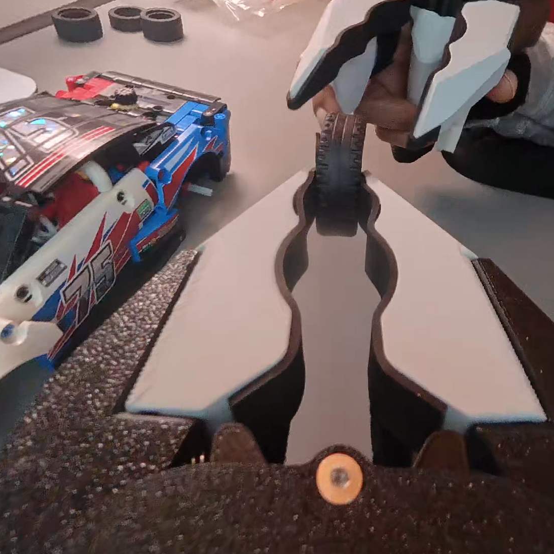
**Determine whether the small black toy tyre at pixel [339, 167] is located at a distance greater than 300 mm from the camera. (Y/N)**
N

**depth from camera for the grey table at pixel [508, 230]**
271 mm

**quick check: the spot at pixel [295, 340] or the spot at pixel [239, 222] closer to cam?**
the spot at pixel [295, 340]

